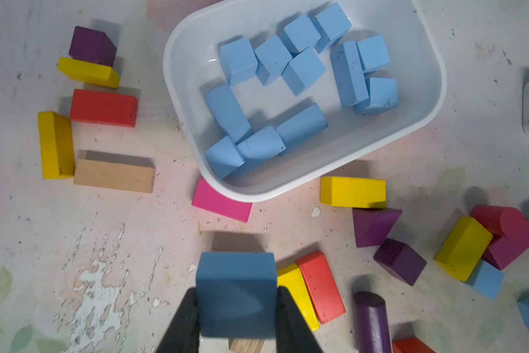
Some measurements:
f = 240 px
If the robot grabbed at the view's centre and missed the purple wooden cylinder at x=369, y=304, on which side of the purple wooden cylinder at x=369, y=304 did that attempt land, right or left?
[1] right [2] left
2
After a 180-degree roll of the camera about its lens axis, is the yellow rectangular brick at x=460, y=253 pictured to the left or right of the blue block at x=236, y=280?
[1] right [2] left
2
Looking at this photo's reflection in a mirror, which side of the picture is the yellow rectangular brick at x=460, y=253 on, left or right?
[1] left [2] right
1
If a caption for this image read 'the purple wooden cylinder at x=369, y=304 is on the left, the blue block at x=236, y=280 is on the right', would the caption contain an error?
[1] yes [2] no
1
Which would a lidar pulse from the camera bounce back from later: the blue block at x=236, y=280 or the yellow rectangular brick at x=460, y=253?
[1] the blue block [2] the yellow rectangular brick
2
